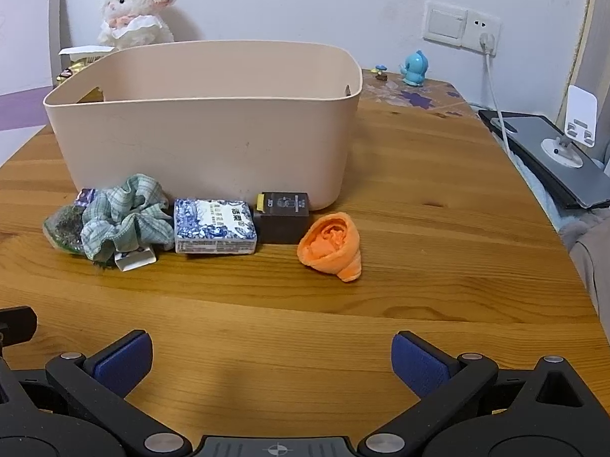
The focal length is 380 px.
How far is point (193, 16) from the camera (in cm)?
64.8
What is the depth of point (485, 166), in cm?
43.2
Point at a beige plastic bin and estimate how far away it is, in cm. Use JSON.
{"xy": [213, 118], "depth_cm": 26.8}
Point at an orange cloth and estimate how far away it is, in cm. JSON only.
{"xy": [328, 247], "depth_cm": 29.7}
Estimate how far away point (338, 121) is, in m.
0.277
